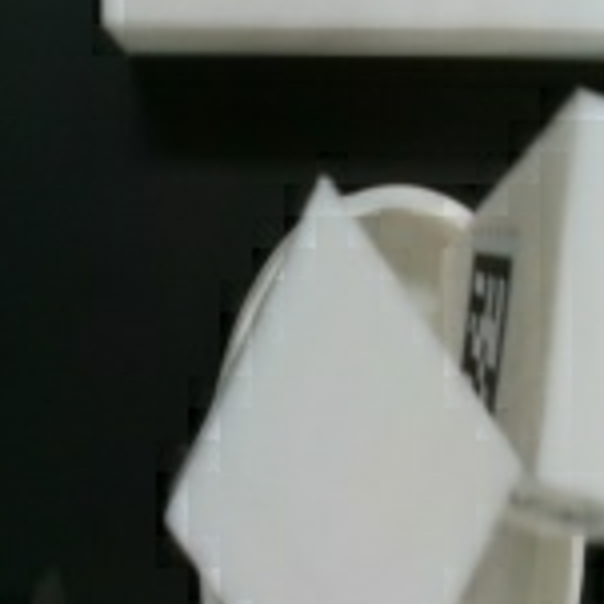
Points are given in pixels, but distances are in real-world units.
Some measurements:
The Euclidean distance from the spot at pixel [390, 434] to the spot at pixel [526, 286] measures 41 millimeters.
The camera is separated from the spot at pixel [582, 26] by 163 millimeters.
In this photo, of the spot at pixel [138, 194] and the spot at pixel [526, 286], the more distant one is the spot at pixel [138, 194].
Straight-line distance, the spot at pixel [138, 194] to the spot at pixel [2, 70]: 43 millimeters.
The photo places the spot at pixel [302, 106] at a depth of 187 millimeters.
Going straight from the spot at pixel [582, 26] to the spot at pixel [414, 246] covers 52 millimeters.
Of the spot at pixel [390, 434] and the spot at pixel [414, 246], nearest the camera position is the spot at pixel [390, 434].
